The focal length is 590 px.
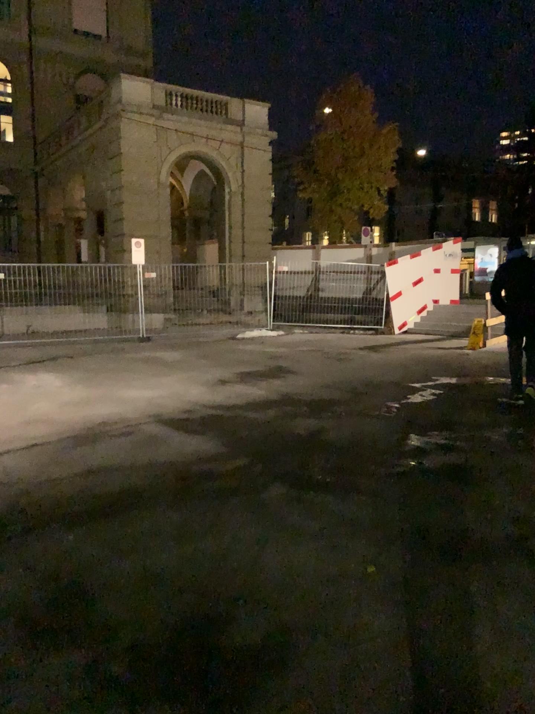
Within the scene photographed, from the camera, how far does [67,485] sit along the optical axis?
165 inches

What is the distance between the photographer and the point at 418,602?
2584mm

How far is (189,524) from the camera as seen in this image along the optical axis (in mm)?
3467

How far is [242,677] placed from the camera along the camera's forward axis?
2148 millimetres

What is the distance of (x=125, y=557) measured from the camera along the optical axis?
306 centimetres

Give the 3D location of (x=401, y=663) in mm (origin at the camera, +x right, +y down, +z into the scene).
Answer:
(499, 1163, 2195)

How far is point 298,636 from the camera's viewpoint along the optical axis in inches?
93.3

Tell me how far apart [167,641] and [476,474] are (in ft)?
8.55

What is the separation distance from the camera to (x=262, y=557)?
119 inches

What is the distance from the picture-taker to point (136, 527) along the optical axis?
11.3ft

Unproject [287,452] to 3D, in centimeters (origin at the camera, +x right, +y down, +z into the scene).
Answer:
(17, 83, 481)

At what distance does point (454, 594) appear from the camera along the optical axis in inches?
104

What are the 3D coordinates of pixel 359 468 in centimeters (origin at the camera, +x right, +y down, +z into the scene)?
(69, 88, 438)

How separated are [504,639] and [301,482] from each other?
6.41ft

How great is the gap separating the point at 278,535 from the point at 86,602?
108 cm
